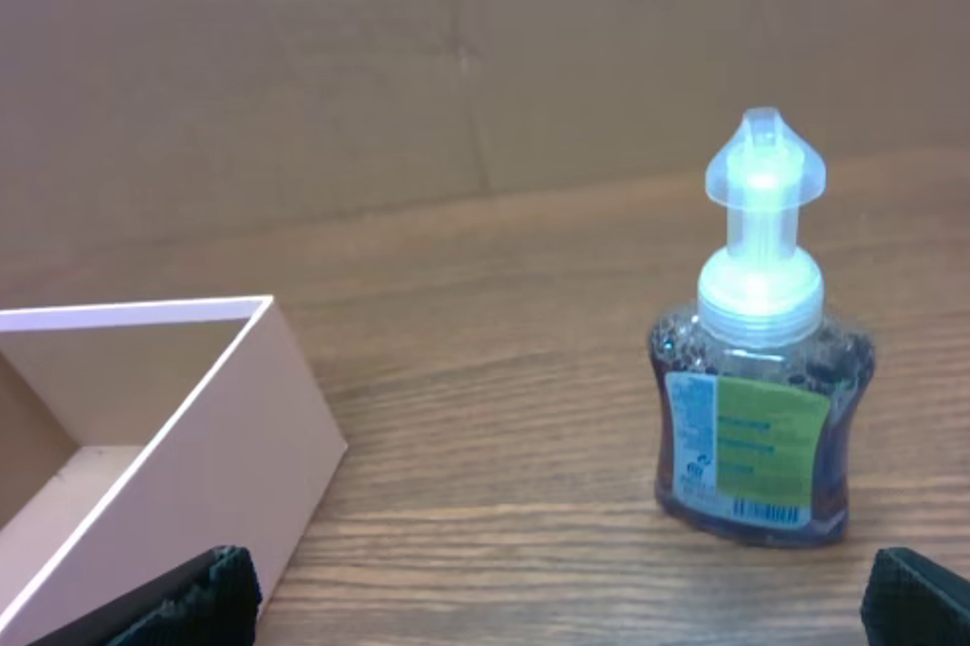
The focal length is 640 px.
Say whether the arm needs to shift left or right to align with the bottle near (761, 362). Right
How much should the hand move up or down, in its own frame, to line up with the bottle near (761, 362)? 2.5 cm down
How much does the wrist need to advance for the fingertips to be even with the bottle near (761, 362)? 12.9 cm
